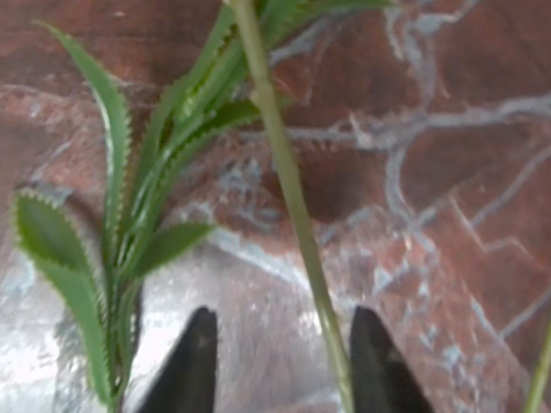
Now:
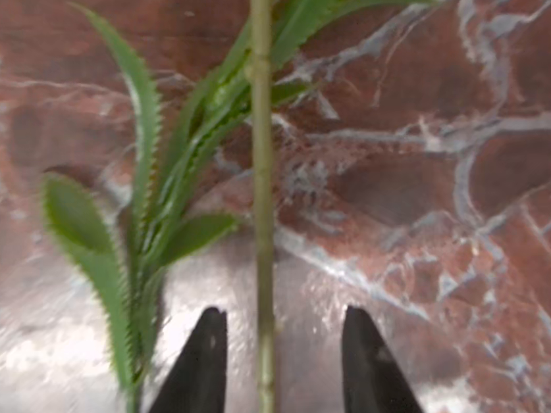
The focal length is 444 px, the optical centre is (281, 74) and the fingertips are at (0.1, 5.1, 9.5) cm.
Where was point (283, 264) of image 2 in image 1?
[220, 262]
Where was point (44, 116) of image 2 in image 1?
out of view
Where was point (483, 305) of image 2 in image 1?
[417, 297]
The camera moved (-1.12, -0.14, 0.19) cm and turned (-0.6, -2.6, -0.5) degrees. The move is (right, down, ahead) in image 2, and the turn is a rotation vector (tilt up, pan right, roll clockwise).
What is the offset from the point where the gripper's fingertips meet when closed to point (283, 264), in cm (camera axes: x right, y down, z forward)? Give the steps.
In image 1: (220, 262)
Lens distortion: small
Without the rotation = (220, 262) rotated by (0.6, 2.6, 0.5) degrees = (239, 255)
Shift in x = 239 - 283 = -44 px
Pixels from centre = 239 - 281 = -42 px
Depth = (focal length · move right - pixels from centre · move ahead) / shift = (444 · (-1.12) - (-42) · 0.19) / (-44) = (-497.28 - (-7.98)) / (-44) = -489.3 / (-44) = 11.1 cm
Right of the camera ≈ 0.1 cm
Down from the camera ≈ 4.4 cm
From the fingertips = (right, down, depth) - fingertips = (0.1, 4.4, 11.1) - (0.1, 5.1, 9.5) = (0.0, -0.7, 1.6) cm
Would closing now pinch that exact spot? no
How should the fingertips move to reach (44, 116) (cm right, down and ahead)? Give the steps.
In image 1: out of view, so can't triangulate
Depth by eye ≈ 10.3 cm
Right of the camera = (x - centre x) · depth / focal length = (44 - 281) · 10.3 / 444 = -5.5 cm
Down from the camera = (y - centre y) · depth / focal length = (116 - 74) · 10.3 / 444 = 1.0 cm
From the fingertips = (right, down, depth) - fingertips = (-5.5, 1.0, 10.3) - (0.1, 5.1, 9.5) = (-5.6, -4.1, 0.8) cm
Would closing now pinch that exact spot? no
